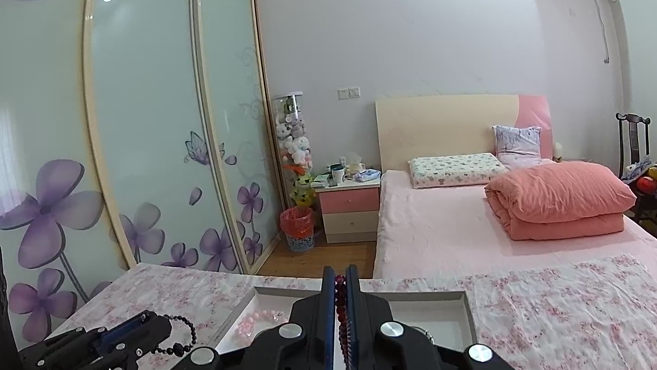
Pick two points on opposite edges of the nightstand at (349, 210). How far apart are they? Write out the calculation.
Actual size ≈ 46.9 cm
Edges: (348, 180), (351, 241)
Size in the image = √((351 - 348)² + (241 - 180)²) = 61 px
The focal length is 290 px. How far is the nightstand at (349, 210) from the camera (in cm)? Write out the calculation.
Distance = focal length × actual size / size in the image = 290 × 46.9 / 61 = 223.0 cm
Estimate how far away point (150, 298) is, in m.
0.470
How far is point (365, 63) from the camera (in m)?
2.059
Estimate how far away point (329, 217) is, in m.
2.146
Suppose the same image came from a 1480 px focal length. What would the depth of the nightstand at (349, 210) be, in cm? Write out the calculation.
Distance = focal length × actual size / size in the image = 1480 × 46.9 / 61 = 1137.9 cm
